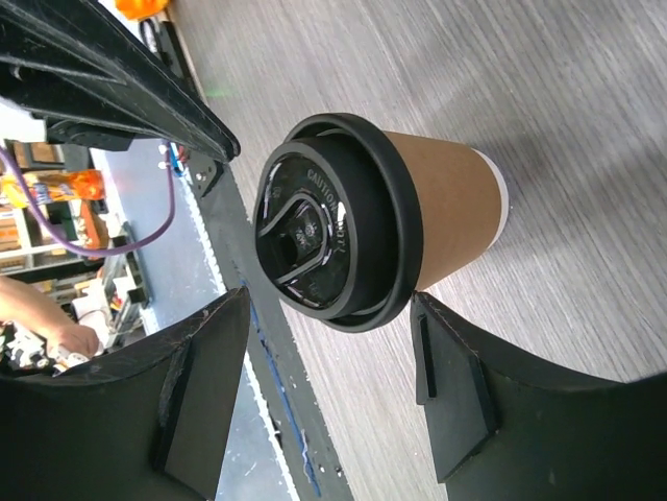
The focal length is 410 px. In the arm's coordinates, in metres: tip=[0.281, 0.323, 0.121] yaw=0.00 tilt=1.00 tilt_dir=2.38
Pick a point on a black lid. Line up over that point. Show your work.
Black lid: pixel (326, 236)
Where the gripper would land: (332, 297)
Offset right in the image ~ -0.002 m
Offset up in the image ~ 0.023 m
Image right, in the arm's axes = (cos(yaw), sin(yaw)) = (cos(0.00), sin(0.00)) = (1.000, 0.000)
Image up, in the arm's axes = (-sin(yaw), cos(yaw)) = (0.000, 1.000)
Move = offset right * image right + offset up * image up = -0.002 * (1.000, 0.000) + 0.023 * (0.000, 1.000) = (-0.002, 0.023) m
Target = tip + move = (0.281, 0.323) + (-0.002, 0.023) = (0.279, 0.346) m
Length of the move = sqrt((-0.002)**2 + 0.023**2) = 0.023 m
Lined up to begin with (within 0.02 m)? 0.023 >= 0.02, so no
